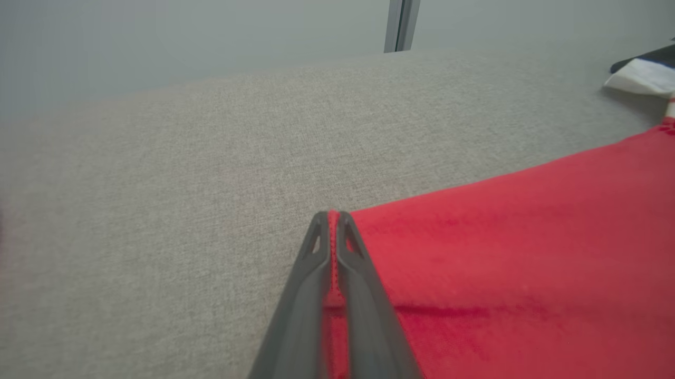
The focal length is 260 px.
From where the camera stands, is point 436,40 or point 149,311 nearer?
point 149,311

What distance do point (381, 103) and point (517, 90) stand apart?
0.11 metres

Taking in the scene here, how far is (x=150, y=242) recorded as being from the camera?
0.12m

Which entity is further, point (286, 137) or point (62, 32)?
point (62, 32)

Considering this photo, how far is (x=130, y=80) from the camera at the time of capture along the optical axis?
0.47m

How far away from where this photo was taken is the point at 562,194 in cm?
12.2

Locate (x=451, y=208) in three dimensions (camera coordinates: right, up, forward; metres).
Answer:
(0.051, -0.011, 0.117)

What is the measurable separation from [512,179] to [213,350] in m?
0.15

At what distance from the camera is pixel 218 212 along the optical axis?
0.13 metres

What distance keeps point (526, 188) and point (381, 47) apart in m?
0.53

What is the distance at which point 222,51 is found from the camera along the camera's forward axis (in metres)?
0.48

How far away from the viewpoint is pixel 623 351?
0.268ft

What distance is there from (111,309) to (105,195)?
0.07 m

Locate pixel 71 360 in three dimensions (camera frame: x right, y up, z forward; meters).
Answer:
(-0.095, -0.063, 0.087)

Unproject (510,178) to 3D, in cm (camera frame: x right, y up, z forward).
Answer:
(8.8, 0.3, 13.2)

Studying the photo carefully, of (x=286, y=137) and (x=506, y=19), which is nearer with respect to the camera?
(x=286, y=137)

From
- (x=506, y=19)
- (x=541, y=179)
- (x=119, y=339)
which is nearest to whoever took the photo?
(x=119, y=339)

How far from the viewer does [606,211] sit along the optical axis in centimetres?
11.4

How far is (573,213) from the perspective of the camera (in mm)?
114

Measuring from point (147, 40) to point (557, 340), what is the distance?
606 millimetres

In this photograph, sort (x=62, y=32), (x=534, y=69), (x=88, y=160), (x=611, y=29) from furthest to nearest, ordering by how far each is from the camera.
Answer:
(x=611, y=29), (x=62, y=32), (x=534, y=69), (x=88, y=160)

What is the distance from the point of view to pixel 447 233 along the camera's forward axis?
112 millimetres

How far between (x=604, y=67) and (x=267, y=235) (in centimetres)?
35.0
